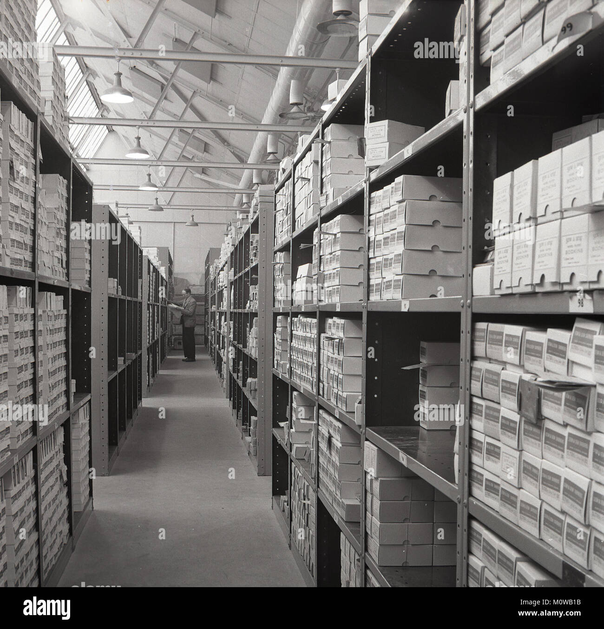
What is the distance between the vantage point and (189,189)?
17.9 m

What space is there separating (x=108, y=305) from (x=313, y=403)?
2.65m

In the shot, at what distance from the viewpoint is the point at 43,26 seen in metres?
12.5

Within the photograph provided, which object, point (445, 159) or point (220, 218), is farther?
point (220, 218)

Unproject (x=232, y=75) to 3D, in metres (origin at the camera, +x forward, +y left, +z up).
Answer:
(10.14, 1.14, 3.91)

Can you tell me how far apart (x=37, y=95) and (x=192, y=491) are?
11.2 feet

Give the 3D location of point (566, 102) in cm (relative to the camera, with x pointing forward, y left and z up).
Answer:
(170, -72, 58)

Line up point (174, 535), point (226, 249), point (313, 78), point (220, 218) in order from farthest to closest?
point (220, 218)
point (226, 249)
point (313, 78)
point (174, 535)

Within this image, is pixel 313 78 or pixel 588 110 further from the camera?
pixel 313 78

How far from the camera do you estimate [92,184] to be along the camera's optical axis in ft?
15.5

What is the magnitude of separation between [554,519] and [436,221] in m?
1.24

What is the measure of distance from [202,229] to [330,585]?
69.6 ft

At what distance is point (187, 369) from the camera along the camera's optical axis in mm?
15484

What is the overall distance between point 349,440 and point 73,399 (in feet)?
7.23

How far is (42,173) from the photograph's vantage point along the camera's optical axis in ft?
13.1

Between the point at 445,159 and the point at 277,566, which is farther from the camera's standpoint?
the point at 277,566

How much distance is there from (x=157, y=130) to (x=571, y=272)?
1727 cm

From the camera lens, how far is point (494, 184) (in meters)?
1.55

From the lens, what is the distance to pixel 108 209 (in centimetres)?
575

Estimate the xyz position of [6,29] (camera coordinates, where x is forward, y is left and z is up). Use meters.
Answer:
(2.75, 1.31, 1.27)

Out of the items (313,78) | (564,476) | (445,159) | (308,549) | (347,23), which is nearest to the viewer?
(564,476)

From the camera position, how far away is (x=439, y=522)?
2445mm
